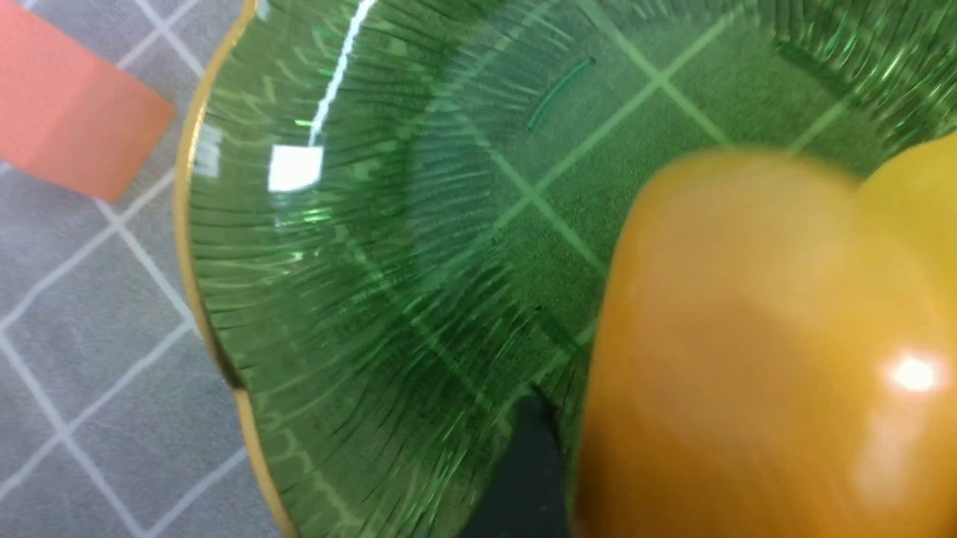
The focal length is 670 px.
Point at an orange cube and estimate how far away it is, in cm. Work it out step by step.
Location: (68, 127)
Endpoints: (17, 167), (91, 52)
Size in pixels = √((91 - 17)² + (167 - 52)²) = 137 px
Real size ≈ 3.7 cm
Depth = focal length · real size / size in pixels = 670 · 3.7 / 137 = 18.1 cm
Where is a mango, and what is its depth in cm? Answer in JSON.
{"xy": [748, 351], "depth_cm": 8.7}
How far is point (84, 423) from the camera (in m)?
0.204
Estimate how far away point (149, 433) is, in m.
0.200
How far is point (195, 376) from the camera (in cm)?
20.0
